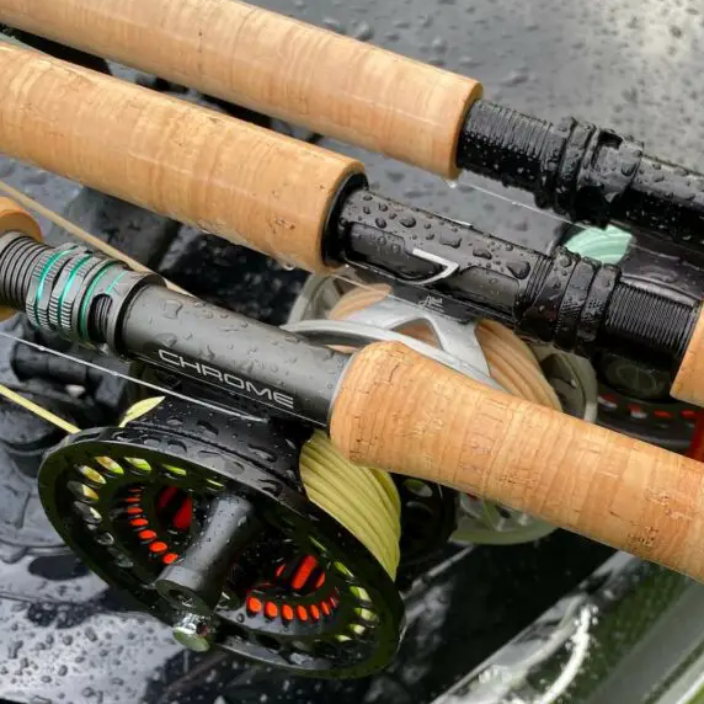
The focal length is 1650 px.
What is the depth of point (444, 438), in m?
0.408
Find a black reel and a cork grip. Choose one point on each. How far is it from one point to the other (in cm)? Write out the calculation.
Black reel: pixel (223, 540), depth ≈ 43.0 cm
Cork grip: pixel (596, 484), depth ≈ 40.7 cm
Offset in the image plane ≈ 9.8 cm
Depth offset = 43.0 - 40.7 = 2.3 cm
Total distance = sqrt(offset in the image plane^2 + depth offset^2) = sqrt(9.8^2 + 2.3^2) = 10.1 cm
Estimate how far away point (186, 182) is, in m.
0.437
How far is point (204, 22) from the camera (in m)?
0.458
